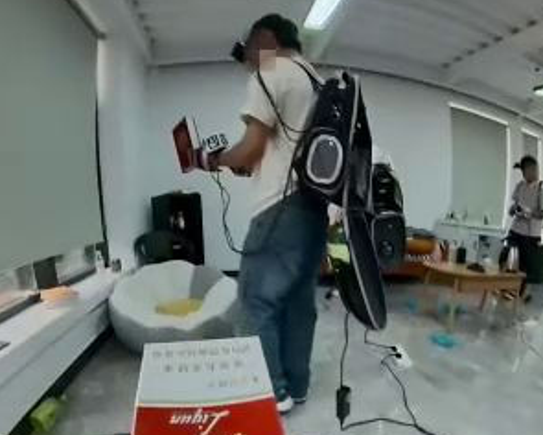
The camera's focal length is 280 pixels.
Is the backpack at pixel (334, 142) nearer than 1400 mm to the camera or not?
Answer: Yes.
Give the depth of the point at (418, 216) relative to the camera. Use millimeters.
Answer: Estimated at 3877 mm.
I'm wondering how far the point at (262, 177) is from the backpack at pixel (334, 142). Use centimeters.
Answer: Straight line: 27.5 cm.
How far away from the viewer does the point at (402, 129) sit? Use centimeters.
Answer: The point at (402, 129) sits about 380.5 cm away.
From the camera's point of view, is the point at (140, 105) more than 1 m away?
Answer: Yes.
